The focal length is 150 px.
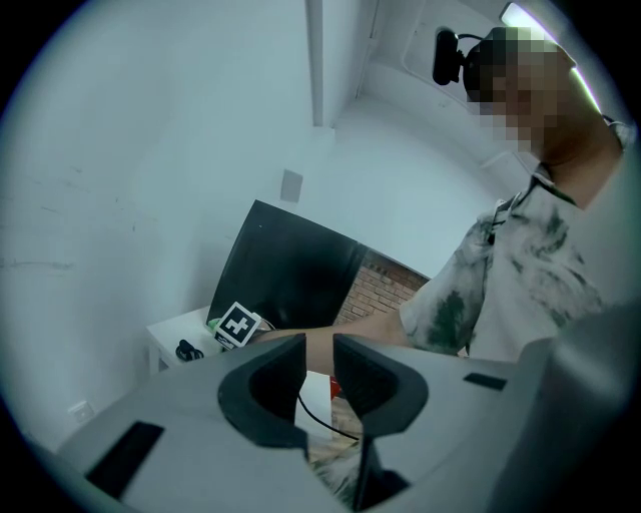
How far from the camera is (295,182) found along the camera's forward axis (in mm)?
1073

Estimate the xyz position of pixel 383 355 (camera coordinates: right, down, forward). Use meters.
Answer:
(0.033, 0.052, 0.068)

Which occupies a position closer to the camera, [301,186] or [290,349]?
[290,349]

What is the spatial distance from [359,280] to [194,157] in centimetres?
131.3

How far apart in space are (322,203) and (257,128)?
72.4 centimetres

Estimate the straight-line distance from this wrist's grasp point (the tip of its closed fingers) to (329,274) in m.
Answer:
0.327

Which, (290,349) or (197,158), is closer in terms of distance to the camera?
(290,349)

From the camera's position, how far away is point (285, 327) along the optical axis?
43.8 centimetres

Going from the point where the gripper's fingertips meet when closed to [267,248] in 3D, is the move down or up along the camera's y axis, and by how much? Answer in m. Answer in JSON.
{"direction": "up", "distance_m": 0.079}

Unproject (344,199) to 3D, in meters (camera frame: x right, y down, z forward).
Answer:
(0.194, -0.472, 1.191)

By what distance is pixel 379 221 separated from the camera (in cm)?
119.0

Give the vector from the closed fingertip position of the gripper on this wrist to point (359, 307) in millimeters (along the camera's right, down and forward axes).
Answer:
(338, 398, 1189)

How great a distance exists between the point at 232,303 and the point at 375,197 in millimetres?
1247

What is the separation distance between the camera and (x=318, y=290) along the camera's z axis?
1.430 feet

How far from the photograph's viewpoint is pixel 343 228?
1.188m

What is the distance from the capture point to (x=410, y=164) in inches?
47.48

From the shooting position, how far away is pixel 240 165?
57.2 cm

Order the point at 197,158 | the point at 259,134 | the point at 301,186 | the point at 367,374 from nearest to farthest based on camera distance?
the point at 367,374, the point at 197,158, the point at 259,134, the point at 301,186

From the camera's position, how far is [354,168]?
1197 millimetres

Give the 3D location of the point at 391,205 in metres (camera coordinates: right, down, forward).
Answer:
(0.606, -0.441, 1.194)

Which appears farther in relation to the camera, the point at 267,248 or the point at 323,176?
the point at 323,176

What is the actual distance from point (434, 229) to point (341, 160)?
105.8cm

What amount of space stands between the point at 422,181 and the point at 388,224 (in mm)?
612

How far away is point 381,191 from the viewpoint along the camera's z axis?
3.919ft

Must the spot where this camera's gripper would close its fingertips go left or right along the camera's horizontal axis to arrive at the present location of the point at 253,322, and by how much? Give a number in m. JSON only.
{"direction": "left", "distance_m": 0.137}

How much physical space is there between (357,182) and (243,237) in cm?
108.3

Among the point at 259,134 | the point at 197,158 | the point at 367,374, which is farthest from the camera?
the point at 259,134
